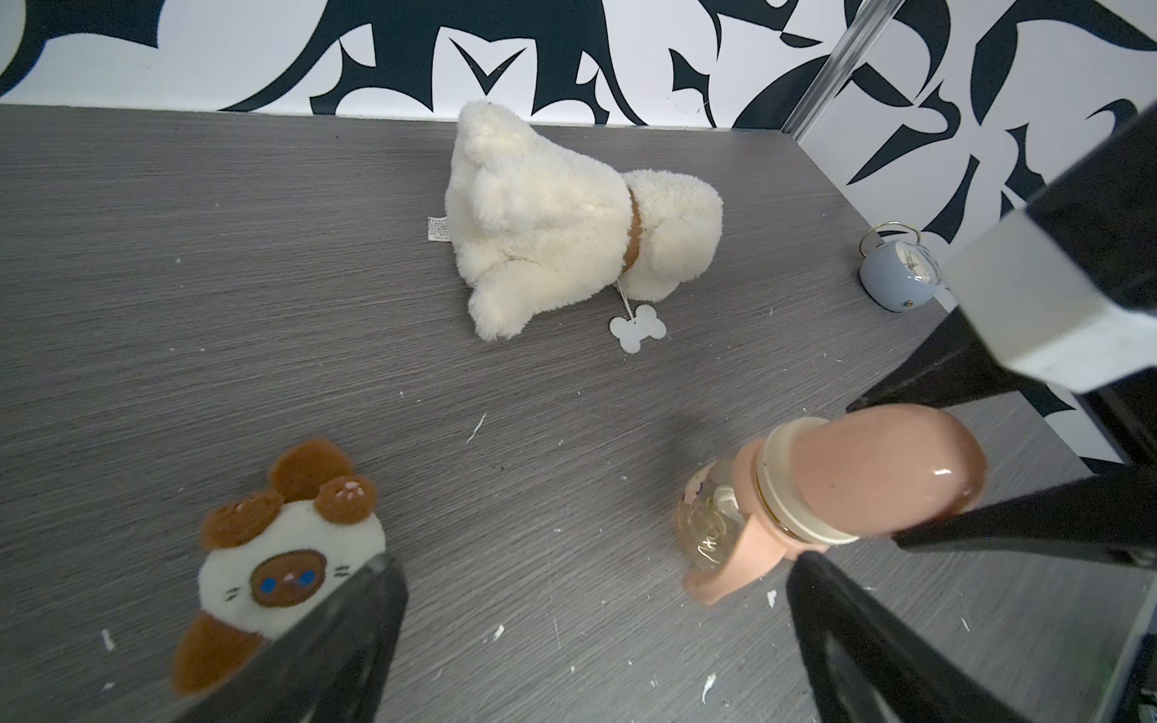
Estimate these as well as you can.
### Give the true size of the baby bottle along its longest axis. Use a full sentence.
End to end, the baby bottle spans about 169 mm.

### Along the viewing direction, how far away is the small brown-and-white plush toy at (294, 538)? Use a full sentence.
Relative to the camera, the small brown-and-white plush toy at (294, 538) sits at a depth of 192 mm.

### Distance of the cream plush dog at (560, 224) from the lens? Use a full sentence.
In this image, the depth of the cream plush dog at (560, 224) is roughly 288 mm.

